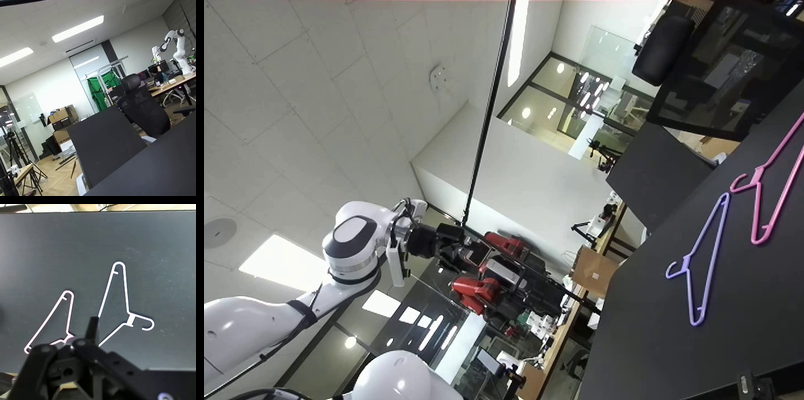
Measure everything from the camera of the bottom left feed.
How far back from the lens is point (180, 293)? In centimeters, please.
63.0 cm
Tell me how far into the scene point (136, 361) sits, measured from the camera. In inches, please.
32.2 in
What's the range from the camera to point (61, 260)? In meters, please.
0.648 m
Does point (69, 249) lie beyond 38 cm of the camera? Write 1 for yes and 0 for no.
1
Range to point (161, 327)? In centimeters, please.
71.0 cm
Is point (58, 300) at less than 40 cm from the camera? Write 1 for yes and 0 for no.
0
